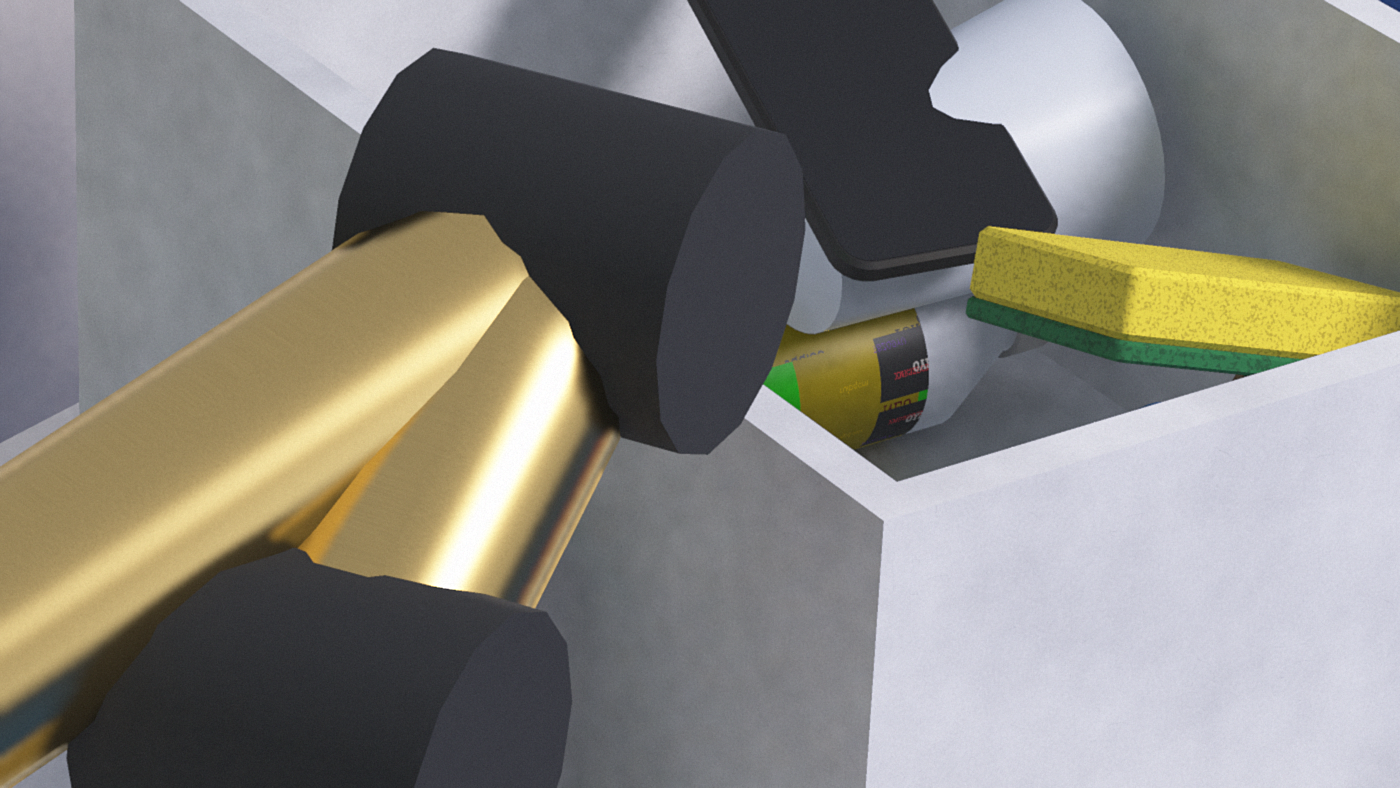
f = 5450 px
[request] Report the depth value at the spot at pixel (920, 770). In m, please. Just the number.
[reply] 1.33
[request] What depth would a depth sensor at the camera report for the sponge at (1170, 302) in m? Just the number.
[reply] 1.47
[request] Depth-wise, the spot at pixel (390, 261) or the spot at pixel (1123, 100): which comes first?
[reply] spot at pixel (390, 261)
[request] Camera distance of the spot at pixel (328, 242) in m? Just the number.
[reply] 1.49
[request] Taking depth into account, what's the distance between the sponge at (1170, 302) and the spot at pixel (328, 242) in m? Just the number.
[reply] 0.23
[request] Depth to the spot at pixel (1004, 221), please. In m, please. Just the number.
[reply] 1.56
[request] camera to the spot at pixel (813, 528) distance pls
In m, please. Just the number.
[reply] 1.31
